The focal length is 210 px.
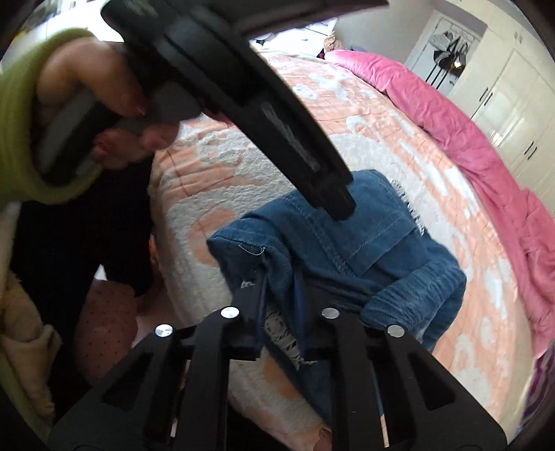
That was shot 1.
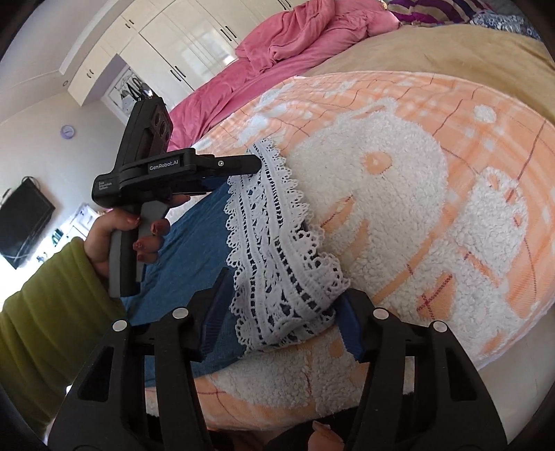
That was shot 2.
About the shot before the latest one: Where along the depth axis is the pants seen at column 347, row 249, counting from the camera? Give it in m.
It's roughly 0.131 m from the lens.
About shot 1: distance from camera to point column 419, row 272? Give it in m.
It's 0.123 m away.
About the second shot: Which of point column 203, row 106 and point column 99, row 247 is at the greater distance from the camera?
That's point column 203, row 106.
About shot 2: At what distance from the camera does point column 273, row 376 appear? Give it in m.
Around 0.100 m.
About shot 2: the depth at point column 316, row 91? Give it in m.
About 0.338 m.
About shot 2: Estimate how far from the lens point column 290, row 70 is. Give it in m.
It's roughly 0.603 m from the lens.
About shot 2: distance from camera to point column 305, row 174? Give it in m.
I'd estimate 0.183 m.
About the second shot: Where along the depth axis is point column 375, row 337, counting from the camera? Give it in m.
It's roughly 0.063 m from the lens.
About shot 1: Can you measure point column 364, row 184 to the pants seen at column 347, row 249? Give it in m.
Just about 0.073 m.
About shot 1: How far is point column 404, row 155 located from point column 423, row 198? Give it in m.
Close to 0.128 m.
